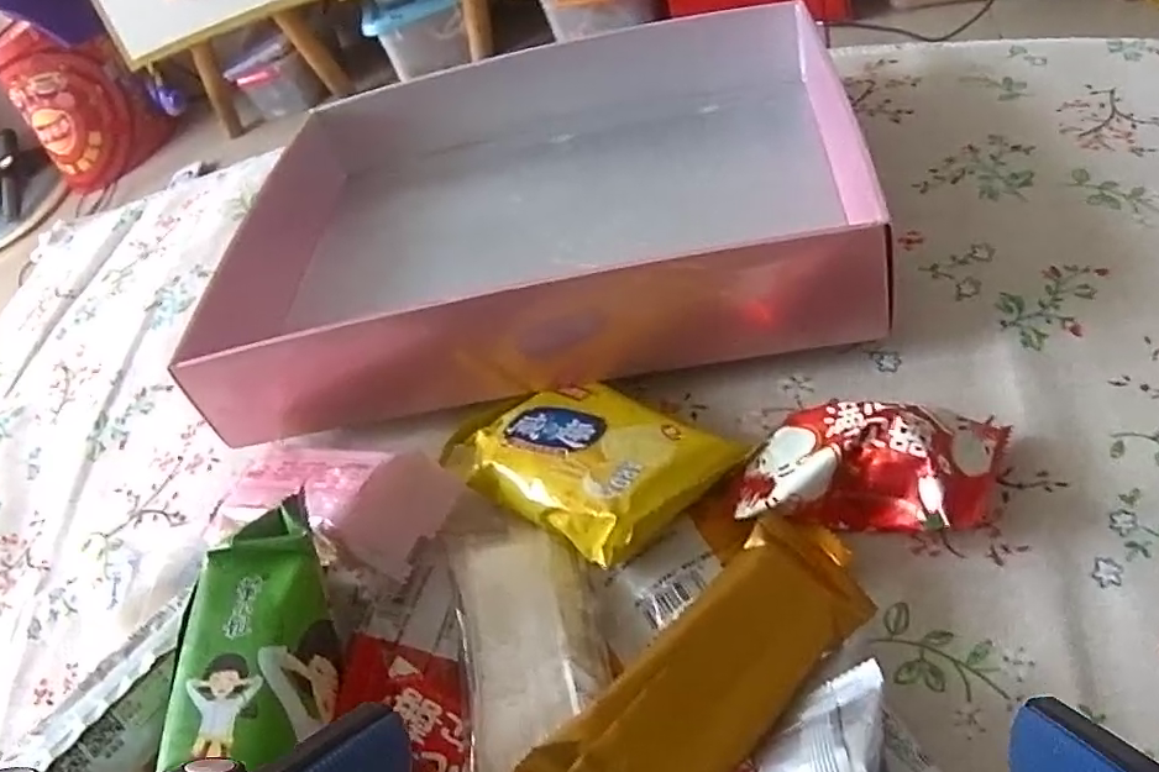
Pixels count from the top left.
> If a marble started at the red packet at (877, 468) and rolled straight toward the right edge of the photo, would it cross the photo's centre line? Return JSON.
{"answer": "no"}
> If you widened the canvas to add room next to the gold-brown bar at (697, 696) on the side away from the red packet at (877, 468), which edge would you extend, right or left? Return JSON.
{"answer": "left"}
> Drawing a vertical divider line midway between the green packet at (248, 660) and the gold-brown bar at (697, 696), which side of it is the green packet at (248, 660) on, right or left? Return JSON.
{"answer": "left"}
> If this image were projected onto a thin screen and watched from in front of the screen, would the yellow packet at (593, 462) appear to the left or right of the green packet at (248, 660)? Return JSON.
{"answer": "right"}
